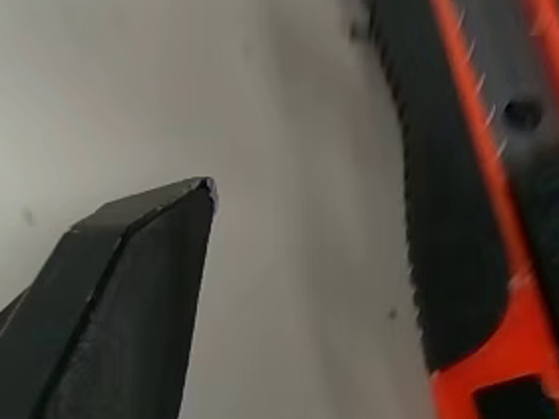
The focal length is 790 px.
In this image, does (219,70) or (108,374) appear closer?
(108,374)

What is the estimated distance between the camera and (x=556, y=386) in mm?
94

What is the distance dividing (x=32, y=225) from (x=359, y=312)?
4.9 cm

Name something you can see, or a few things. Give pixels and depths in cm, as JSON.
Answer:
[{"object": "black-and-orange utility knife", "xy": [524, 165], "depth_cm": 9.9}]

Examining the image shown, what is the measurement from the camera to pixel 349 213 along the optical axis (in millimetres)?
114

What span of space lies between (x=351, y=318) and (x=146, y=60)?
49mm

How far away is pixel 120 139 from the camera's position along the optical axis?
12.1 cm

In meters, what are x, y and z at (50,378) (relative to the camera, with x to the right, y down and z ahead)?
(-0.017, 0.013, 0.066)

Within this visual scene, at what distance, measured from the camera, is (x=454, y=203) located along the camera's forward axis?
103 mm

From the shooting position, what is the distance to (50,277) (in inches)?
2.97

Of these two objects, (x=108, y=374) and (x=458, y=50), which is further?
(x=458, y=50)

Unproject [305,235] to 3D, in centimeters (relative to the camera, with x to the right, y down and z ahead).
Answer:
(0.4, 0.4, 11.5)

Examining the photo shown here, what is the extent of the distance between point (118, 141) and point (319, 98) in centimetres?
3.0

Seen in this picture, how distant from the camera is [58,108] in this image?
12.3 cm

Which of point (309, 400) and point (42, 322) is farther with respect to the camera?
point (309, 400)

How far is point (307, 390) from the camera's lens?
11.2cm

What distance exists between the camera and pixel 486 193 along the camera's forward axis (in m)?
0.100

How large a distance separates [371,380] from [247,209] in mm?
30
